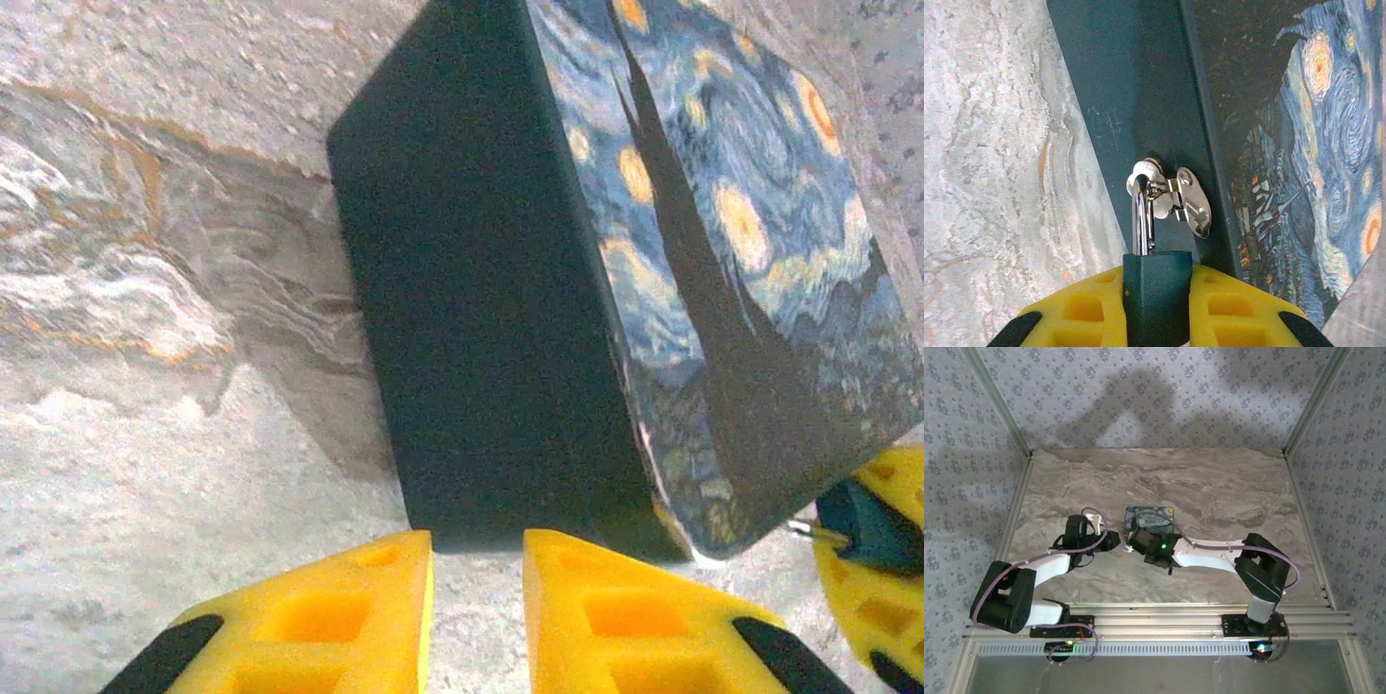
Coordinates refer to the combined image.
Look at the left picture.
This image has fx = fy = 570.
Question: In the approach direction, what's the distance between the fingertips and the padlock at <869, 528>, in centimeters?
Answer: Roughly 4.5 cm.

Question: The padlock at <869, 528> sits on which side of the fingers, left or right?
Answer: Hmm, right.

